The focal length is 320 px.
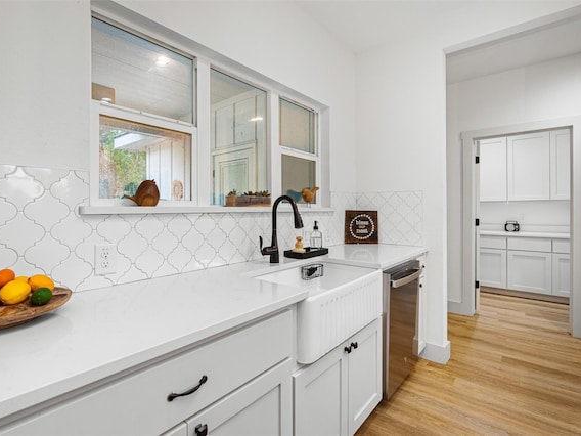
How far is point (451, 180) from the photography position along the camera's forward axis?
3839 mm

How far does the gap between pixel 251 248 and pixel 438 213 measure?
1596 millimetres

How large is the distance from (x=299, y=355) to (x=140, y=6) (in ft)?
5.37

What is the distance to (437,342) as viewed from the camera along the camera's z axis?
8.61 feet

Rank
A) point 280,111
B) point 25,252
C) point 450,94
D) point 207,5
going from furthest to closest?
point 450,94
point 280,111
point 207,5
point 25,252

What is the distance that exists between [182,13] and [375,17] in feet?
5.41

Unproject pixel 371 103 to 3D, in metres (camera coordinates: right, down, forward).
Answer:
(0.75, -1.06, 3.00)

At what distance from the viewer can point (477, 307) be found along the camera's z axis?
393 centimetres

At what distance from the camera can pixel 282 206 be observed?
234cm

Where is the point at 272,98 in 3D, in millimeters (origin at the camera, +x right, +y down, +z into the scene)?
(-130, -846, 2266)

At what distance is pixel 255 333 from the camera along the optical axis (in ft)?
3.34

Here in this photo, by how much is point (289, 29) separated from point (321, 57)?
0.43 metres

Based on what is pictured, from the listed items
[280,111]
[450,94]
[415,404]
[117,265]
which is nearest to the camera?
[117,265]

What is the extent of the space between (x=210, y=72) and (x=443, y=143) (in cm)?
189

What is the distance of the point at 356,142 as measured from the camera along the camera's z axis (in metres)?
3.09

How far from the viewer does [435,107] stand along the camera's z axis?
2.64 meters

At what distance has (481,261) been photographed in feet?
16.0

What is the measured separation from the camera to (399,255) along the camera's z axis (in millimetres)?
2194

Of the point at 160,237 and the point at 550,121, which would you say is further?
the point at 550,121

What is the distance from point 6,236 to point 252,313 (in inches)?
34.4

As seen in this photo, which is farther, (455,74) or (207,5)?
(455,74)

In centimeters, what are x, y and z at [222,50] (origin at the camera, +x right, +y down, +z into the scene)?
(-38, -94, 178)

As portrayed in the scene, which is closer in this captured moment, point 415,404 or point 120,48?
point 120,48
